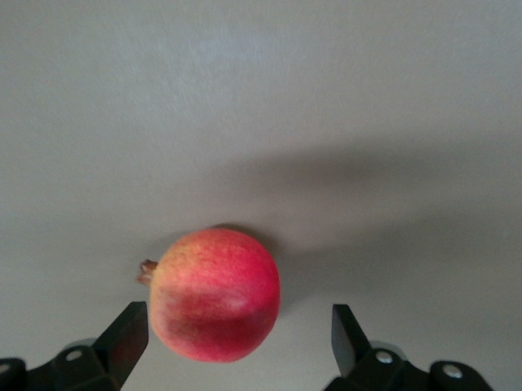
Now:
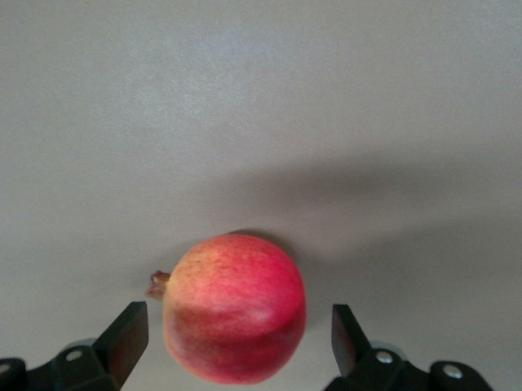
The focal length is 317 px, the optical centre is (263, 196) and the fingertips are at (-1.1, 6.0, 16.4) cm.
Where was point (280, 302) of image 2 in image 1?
[254, 292]
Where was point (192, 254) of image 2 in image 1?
[177, 246]
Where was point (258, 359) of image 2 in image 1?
[233, 340]
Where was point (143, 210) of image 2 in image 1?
[135, 202]
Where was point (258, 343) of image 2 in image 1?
[233, 326]
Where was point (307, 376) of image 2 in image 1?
[283, 356]
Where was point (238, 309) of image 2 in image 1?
[215, 297]
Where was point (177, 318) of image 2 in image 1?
[162, 303]
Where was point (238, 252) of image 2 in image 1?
[218, 246]
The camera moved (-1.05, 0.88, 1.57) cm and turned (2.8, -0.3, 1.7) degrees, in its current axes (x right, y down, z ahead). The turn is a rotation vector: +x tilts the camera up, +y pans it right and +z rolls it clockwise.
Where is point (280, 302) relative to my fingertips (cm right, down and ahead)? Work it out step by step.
Match in image 1: (254, 292)
Lens distortion: small
With the camera's turn undone = (254, 292) rotated by (-2.8, 0.3, -1.7) degrees = (259, 309)
Shift in x = 259 - 280 = -21 px
Pixels from centre = 259 - 263 = -4 px
Depth = (focal length * move right - pixels from centre * move ahead) / shift = (317 * (-1.05) - (-4) * 1.57) / (-21) = (-332.85 - (-6.28)) / (-21) = -326.57 / (-21) = 15.6 cm
Right of the camera = (x - centre x) * depth / focal length = (280 - 263) * 15.6 / 317 = 0.8 cm
Down from the camera = (y - centre y) * depth / focal length = (302 - 196) * 15.6 / 317 = 5.2 cm
From the fingertips = (right, down, depth) - fingertips = (0.8, 5.2, 15.6) - (-1.1, 6.0, 16.4) = (1.9, -0.8, -0.8) cm
Is that point where the fingertips would close? yes
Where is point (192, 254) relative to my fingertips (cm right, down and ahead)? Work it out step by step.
Match in image 1: (177, 246)
Lens distortion: small
With the camera's turn undone = (177, 246) rotated by (-2.8, 0.3, -1.7) degrees = (180, 264)
Shift in x = 180 - 192 = -12 px
Pixels from centre = 180 - 263 = -83 px
Depth = (focal length * move right - pixels from centre * move ahead) / shift = (317 * (-1.05) - (-83) * 1.57) / (-12) = (-332.85 - (-130.31)) / (-12) = -202.54 / (-12) = 16.9 cm
Right of the camera = (x - centre x) * depth / focal length = (192 - 263) * 16.9 / 317 = -3.8 cm
Down from the camera = (y - centre y) * depth / focal length = (254 - 196) * 16.9 / 317 = 3.1 cm
From the fingertips = (right, down, depth) - fingertips = (-3.8, 3.1, 16.9) - (-1.1, 6.0, 16.4) = (-2.7, -2.9, 0.5) cm
Is that point where the fingertips would close? no
